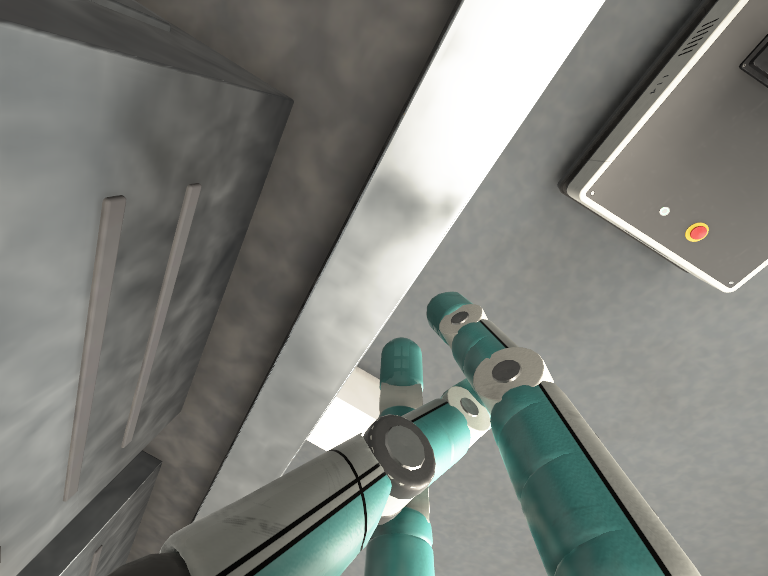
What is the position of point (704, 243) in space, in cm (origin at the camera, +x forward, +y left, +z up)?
(81.9, -79.6, 11.0)

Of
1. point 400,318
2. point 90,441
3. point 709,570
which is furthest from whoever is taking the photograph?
point 709,570

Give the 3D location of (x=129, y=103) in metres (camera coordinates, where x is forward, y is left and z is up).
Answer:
(0.153, 0.118, 0.086)

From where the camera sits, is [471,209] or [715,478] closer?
[471,209]

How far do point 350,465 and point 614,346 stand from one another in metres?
1.462

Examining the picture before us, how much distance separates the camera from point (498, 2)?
0.188 m

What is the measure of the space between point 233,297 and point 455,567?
2.336m

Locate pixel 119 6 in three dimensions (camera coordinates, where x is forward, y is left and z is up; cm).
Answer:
(20.4, 16.3, 17.4)

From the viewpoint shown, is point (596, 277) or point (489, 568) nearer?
point (596, 277)

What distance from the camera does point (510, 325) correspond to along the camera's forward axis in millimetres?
1271

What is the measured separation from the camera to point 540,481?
56 mm

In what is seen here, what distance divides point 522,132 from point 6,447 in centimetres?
118.9

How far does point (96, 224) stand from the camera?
0.173 m

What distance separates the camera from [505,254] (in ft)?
3.830

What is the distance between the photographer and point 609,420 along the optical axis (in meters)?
1.359

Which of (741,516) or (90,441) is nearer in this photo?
(90,441)

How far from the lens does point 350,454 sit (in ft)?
0.224

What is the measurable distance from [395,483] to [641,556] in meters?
0.041

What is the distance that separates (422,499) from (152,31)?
11.80 inches

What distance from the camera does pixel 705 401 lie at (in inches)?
49.22

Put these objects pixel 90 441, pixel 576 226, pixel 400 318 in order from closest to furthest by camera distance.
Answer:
1. pixel 90 441
2. pixel 576 226
3. pixel 400 318

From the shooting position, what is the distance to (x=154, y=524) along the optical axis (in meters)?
0.643

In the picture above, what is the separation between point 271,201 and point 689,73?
0.919m
